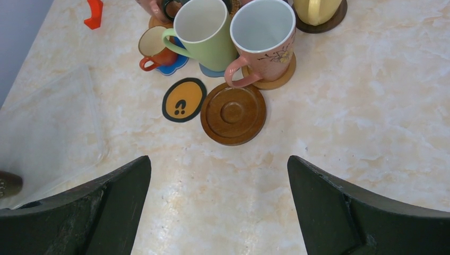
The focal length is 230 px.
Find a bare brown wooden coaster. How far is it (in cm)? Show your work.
Location: (233, 111)
Edge pixels: (200, 112), (265, 117)
Span in the image = √((265 − 200)² + (117 − 112)²) = 65 px
Physical span ≈ 10.9 cm
Depth = focal length × physical span ÷ span in the image = 230 × 10.9 ÷ 65 = 38.6 cm
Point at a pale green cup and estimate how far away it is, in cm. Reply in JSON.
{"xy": [202, 21], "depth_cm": 35.5}
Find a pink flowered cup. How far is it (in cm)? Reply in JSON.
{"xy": [263, 22], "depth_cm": 32.1}
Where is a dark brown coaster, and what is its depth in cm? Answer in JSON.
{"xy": [323, 28], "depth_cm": 37.1}
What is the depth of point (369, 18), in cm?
36.2
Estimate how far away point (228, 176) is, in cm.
35.6
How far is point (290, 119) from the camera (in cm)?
35.3
